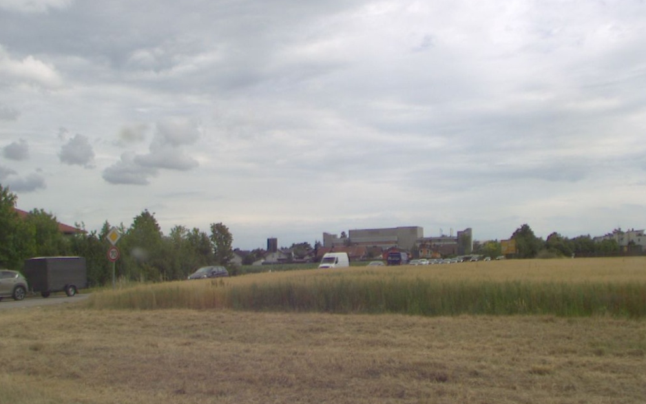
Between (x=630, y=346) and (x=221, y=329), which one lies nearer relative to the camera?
(x=630, y=346)

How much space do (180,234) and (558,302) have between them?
65.7m

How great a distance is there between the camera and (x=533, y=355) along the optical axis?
10.9 metres

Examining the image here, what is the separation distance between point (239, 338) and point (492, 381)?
263 inches

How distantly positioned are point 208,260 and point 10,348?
59896mm

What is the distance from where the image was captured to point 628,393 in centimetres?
785

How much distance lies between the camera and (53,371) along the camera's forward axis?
9190 millimetres

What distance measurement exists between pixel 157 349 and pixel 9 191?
42040 mm

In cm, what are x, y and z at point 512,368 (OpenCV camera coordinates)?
(280, 238, 939)

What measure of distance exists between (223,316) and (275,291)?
3.56 metres

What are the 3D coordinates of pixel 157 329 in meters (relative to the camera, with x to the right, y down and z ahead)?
(-4.02, 2.97, 14.98)

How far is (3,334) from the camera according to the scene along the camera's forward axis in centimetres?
1412

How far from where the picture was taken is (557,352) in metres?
11.2

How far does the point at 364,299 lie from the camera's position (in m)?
19.6

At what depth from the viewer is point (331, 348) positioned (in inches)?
472

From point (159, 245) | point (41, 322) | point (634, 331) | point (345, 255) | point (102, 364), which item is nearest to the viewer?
point (102, 364)

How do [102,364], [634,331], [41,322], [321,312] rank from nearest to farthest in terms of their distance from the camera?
[102,364]
[634,331]
[41,322]
[321,312]

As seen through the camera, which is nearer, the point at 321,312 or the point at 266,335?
the point at 266,335

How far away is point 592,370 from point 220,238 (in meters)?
68.9

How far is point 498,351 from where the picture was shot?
11.4 meters

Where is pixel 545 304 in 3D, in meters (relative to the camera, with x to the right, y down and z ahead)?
(6.23, 2.79, 18.06)

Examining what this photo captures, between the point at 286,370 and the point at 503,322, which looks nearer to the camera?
the point at 286,370

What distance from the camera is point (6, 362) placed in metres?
9.81
